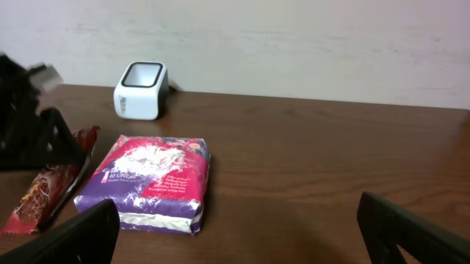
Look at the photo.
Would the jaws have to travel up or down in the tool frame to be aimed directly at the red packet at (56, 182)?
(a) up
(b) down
b

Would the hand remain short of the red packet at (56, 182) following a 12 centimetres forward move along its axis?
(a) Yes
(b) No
a

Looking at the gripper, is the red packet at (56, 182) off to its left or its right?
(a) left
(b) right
a

